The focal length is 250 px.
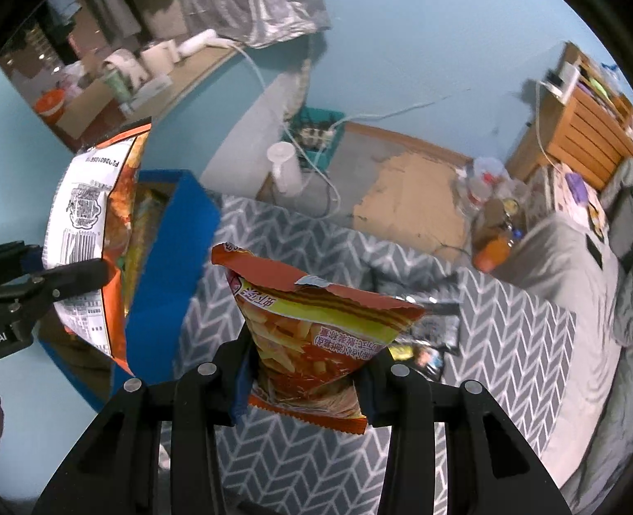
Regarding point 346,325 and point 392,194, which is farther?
point 392,194

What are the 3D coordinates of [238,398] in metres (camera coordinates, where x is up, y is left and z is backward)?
(-0.044, 0.024, -0.069)

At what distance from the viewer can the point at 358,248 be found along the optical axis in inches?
12.35

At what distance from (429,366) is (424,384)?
0.197m

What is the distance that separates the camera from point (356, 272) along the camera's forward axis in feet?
0.994

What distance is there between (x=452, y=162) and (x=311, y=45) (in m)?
0.924

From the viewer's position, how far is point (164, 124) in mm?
503

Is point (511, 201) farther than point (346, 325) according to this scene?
Yes

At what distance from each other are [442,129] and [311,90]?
0.696 metres

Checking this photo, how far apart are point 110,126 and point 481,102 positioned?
1373mm

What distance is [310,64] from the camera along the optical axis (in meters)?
0.879

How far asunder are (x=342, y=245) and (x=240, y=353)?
24.6cm

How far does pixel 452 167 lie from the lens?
1.166 m

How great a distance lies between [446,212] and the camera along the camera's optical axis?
1.078m

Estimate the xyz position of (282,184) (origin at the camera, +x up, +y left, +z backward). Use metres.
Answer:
(0.307, 0.139, -1.031)

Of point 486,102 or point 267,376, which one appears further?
point 486,102

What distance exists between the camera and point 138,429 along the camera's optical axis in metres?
0.044

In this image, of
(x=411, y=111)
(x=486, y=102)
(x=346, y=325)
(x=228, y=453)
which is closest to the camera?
(x=346, y=325)

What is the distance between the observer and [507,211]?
81.2cm

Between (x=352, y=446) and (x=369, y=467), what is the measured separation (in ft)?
0.124

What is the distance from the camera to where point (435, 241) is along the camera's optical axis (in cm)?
103.2

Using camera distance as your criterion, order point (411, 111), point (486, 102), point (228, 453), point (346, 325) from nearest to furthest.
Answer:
point (346, 325), point (228, 453), point (486, 102), point (411, 111)

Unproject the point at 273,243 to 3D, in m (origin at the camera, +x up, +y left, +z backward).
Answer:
(0.018, 0.056, -0.326)
